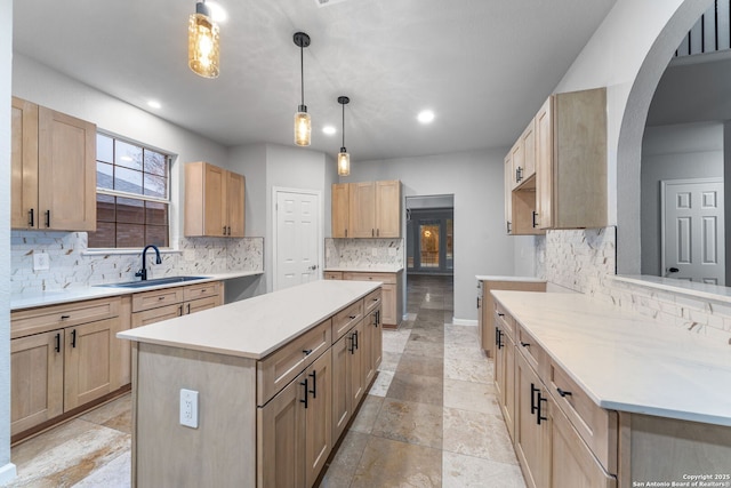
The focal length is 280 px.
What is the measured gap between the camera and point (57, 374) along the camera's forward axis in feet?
6.53

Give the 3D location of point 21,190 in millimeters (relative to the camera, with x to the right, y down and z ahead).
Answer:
(-2474, -386, 2023)

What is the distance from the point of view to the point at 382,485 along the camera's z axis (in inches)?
60.1

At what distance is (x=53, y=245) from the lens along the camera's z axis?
2447 millimetres

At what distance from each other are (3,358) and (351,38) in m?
2.88

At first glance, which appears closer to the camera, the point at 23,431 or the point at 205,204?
the point at 23,431

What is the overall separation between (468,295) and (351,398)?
10.4 feet

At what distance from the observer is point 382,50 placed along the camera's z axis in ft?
7.19

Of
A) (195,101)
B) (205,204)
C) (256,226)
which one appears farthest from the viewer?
(256,226)

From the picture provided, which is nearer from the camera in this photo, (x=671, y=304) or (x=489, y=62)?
(x=671, y=304)

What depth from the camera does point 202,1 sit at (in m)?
1.15

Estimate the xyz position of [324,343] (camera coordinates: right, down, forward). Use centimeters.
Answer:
(-22, 54, 153)

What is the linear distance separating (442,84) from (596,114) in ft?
4.34

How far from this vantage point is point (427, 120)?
11.3 ft

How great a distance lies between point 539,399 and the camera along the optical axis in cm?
121

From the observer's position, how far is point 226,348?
1043 mm

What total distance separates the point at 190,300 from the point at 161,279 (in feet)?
1.89

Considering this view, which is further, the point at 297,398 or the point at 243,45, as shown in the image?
the point at 243,45

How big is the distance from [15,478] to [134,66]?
9.73 feet

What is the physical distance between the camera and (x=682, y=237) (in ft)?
10.5

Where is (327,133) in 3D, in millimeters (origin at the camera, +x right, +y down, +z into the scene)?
(-524, -1517, 3857)

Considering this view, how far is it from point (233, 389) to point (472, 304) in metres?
4.16

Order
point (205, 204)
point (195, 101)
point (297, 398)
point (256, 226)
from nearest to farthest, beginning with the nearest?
point (297, 398)
point (195, 101)
point (205, 204)
point (256, 226)
